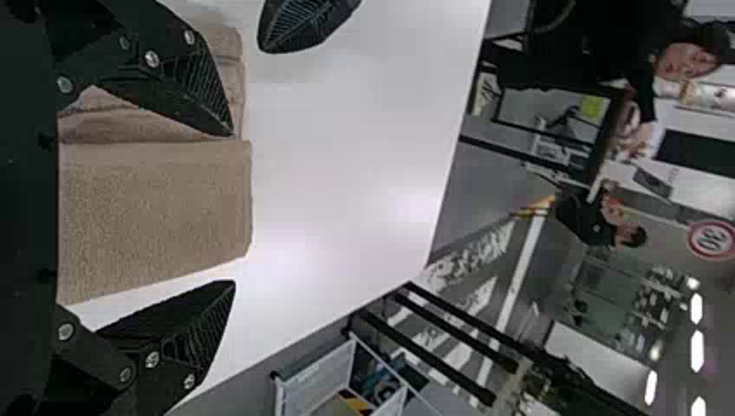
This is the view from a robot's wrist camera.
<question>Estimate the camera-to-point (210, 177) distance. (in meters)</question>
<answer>0.33 m.</answer>
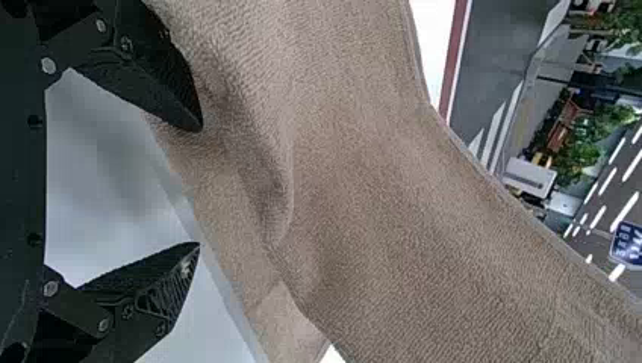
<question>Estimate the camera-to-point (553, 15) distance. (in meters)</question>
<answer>5.47 m.</answer>
